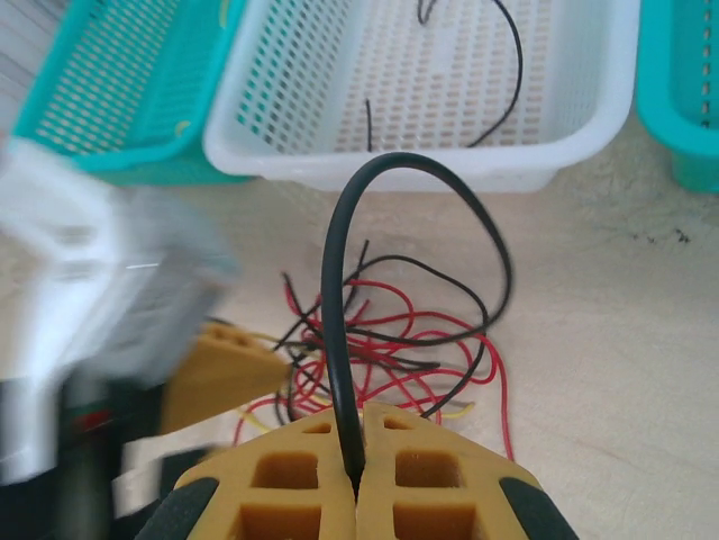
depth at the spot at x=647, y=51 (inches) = 8.3
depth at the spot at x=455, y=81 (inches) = 14.5
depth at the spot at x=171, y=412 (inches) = 7.7
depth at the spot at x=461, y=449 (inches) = 2.8
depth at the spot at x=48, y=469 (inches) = 4.6
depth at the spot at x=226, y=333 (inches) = 8.2
